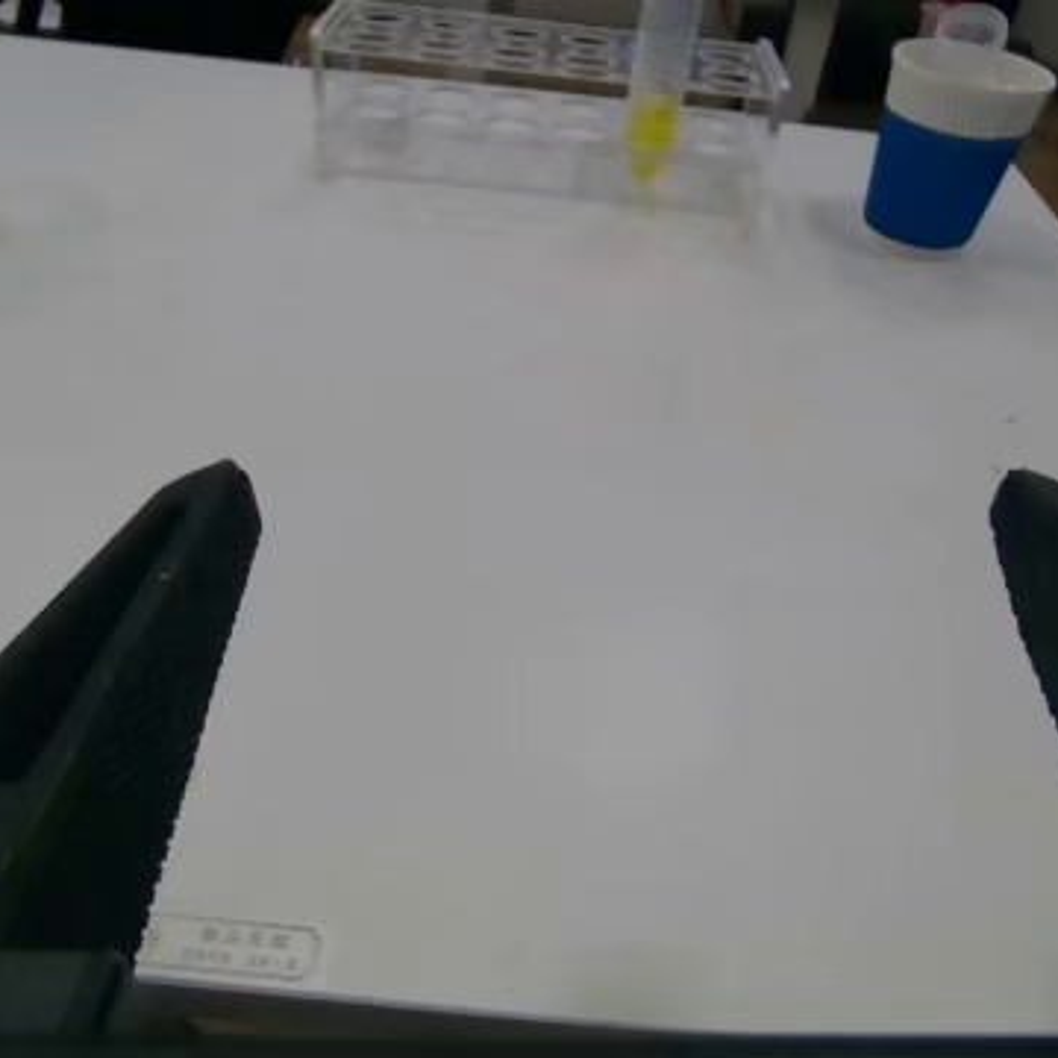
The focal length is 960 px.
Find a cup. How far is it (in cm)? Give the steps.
Position in the image: (968, 92)
Edges: (881, 133), (1011, 158)
Size in the image = sqrt((1011 - 881)**2 + (158 - 133)**2) = 132 px
True size ~ 6.3 cm
Distance = focal length * true size / size in the image = 960 * 6.3 / 132 = 45.8 cm
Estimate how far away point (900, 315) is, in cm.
45.6
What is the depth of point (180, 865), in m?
0.229
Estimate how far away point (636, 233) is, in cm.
49.5
